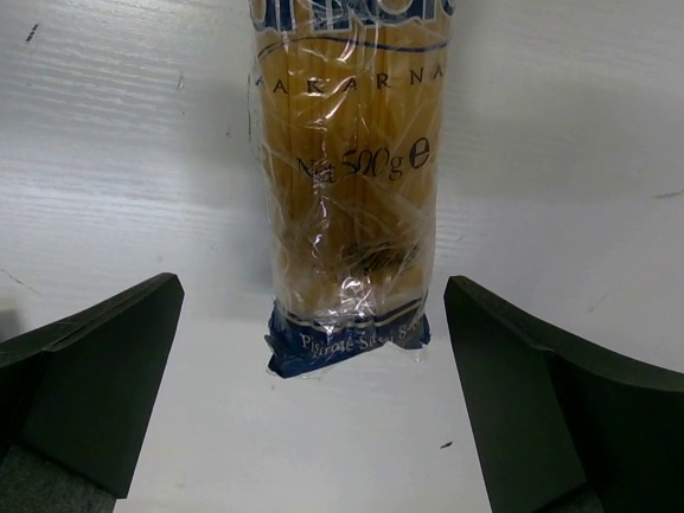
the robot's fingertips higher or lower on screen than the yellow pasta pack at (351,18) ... Lower.
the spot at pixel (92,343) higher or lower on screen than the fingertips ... Lower.
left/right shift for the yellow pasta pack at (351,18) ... Right: 0.4 in.
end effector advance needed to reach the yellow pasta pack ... 1.1 in.
